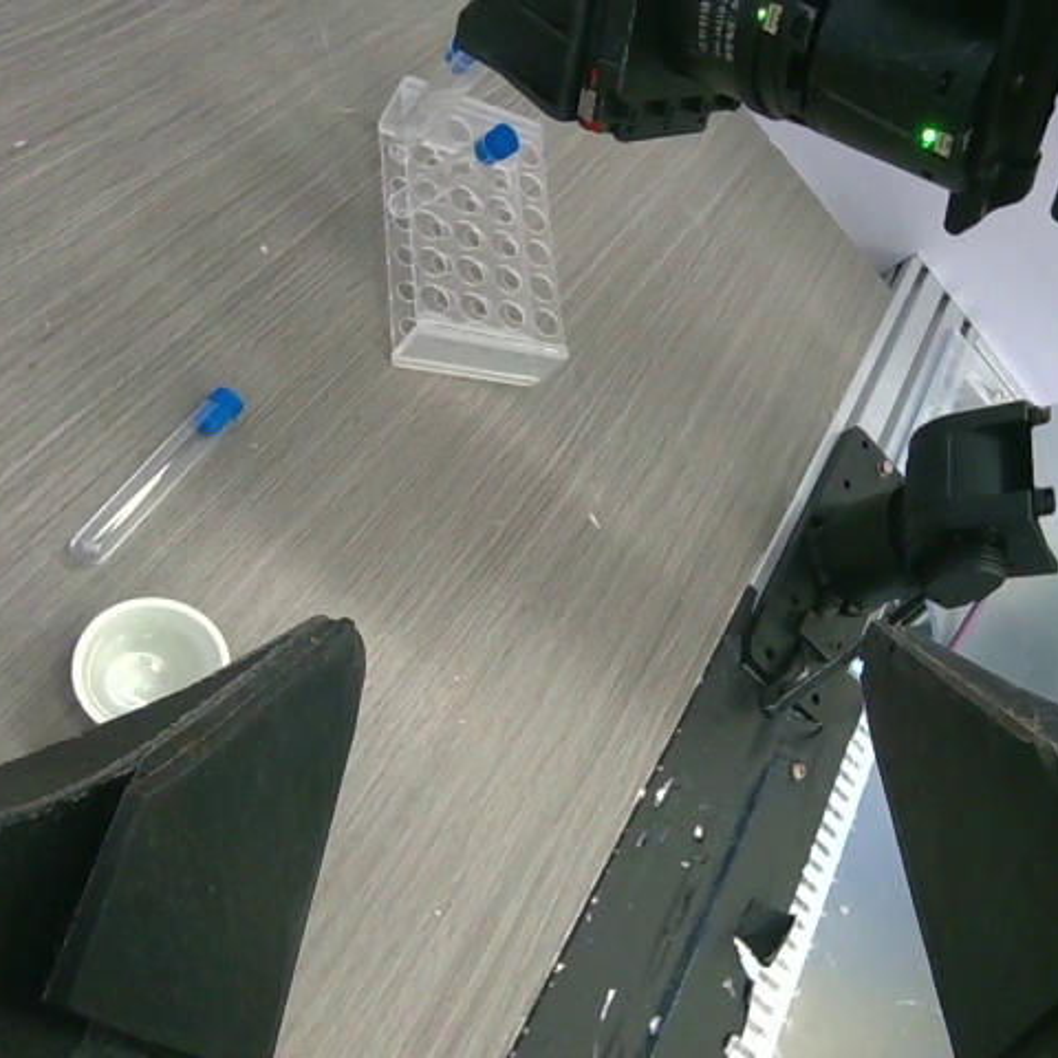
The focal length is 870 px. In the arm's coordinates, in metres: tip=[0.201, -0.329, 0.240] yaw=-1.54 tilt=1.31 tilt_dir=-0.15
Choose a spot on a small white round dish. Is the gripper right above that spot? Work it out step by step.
Small white round dish: pixel (146, 649)
Going straight down, the gripper lands at: (278, 768)
Gap right in the picture ≈ -0.053 m
Gap up in the picture ≈ 0.033 m
Picture right, in the arm's axes = (cos(yaw), sin(yaw)) = (cos(-1.54), sin(-1.54)) = (0.031, -1.000)
Picture up, in the arm's axes = (-sin(yaw), cos(yaw)) = (1.000, 0.031)
Move = gap right · picture right + gap up · picture up = -0.053 · (0.031, -1.000) + 0.033 · (1.000, 0.031) = (0.031, 0.054) m
New position = tip + move = (0.201, -0.329) + (0.031, 0.054) = (0.232, -0.275) m
Length of the move = √(0.031² + 0.054²) = 0.062 m
Lined up (within 0.02 m)? 0.062 ≥ 0.02, so no
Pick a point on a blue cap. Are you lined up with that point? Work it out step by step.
Blue cap: pixel (223, 406)
Going straight down, the gripper lands at: (278, 768)
Gap right in the picture ≈ -0.043 m
Gap up in the picture ≈ 0.131 m
Picture right, in the arm's axes = (cos(yaw), sin(yaw)) = (cos(-1.54), sin(-1.54)) = (0.031, -1.000)
Picture up, in the arm's axes = (-sin(yaw), cos(yaw)) = (1.000, 0.031)
Move = gap right · picture right + gap up · picture up = -0.043 · (0.031, -1.000) + 0.131 · (1.000, 0.031) = (0.130, 0.047) m
New position = tip + move = (0.201, -0.329) + (0.130, 0.047) = (0.331, -0.282) m
Length of the move = √(0.130² + 0.047²) = 0.138 m
Lined up (within 0.02 m)? 0.138 ≥ 0.02, so no
